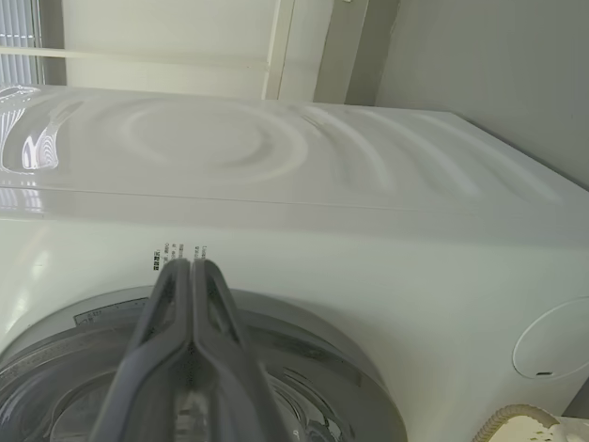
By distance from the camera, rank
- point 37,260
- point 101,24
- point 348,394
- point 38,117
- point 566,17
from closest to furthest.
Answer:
point 37,260, point 348,394, point 38,117, point 566,17, point 101,24

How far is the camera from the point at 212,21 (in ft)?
3.319

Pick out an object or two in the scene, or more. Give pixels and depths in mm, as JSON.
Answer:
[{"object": "washer", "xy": [328, 236], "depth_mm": 392}]

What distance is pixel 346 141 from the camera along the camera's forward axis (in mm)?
570

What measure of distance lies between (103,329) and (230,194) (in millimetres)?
160

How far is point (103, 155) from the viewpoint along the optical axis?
43.7cm

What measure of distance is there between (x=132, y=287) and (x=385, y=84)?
78.6 centimetres

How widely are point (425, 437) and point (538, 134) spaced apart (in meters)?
0.393

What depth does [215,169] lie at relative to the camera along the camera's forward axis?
1.484 ft

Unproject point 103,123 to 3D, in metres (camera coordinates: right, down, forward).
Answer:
(-0.220, -0.114, 0.504)

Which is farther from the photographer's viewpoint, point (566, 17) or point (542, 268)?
point (566, 17)

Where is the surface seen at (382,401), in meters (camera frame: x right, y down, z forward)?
(0.072, 0.153, 0.430)

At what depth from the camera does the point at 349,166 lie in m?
0.507

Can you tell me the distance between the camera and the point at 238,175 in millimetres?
449

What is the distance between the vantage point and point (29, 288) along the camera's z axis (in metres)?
0.361

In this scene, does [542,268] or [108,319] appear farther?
[542,268]

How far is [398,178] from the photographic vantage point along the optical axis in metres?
0.504

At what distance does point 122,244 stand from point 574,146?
1.722 feet
